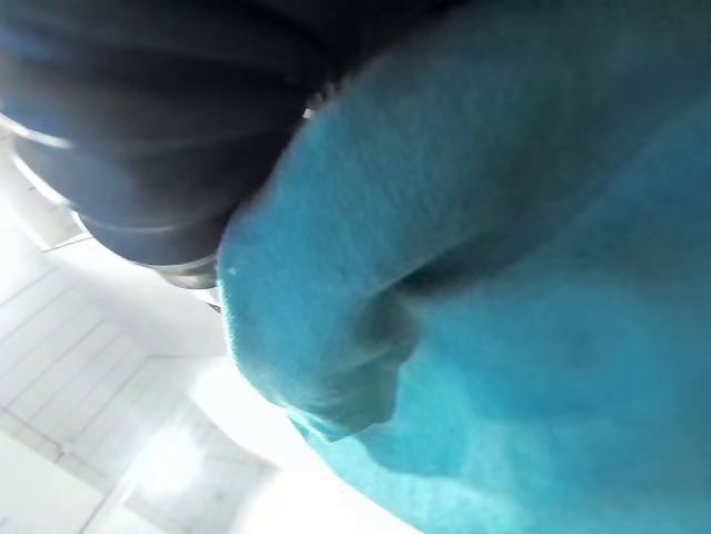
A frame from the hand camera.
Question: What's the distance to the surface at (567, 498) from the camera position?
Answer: about 7.9 centimeters

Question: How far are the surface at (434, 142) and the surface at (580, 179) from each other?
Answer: about 2.8 centimeters

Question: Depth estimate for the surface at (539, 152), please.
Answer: about 5.3 centimeters

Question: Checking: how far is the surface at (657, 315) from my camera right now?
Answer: about 6.1 centimeters

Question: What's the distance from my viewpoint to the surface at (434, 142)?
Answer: about 4.9 centimeters

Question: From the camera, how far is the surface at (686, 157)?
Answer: about 5.3 centimeters

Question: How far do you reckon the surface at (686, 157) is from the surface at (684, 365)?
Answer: about 3.7 centimeters

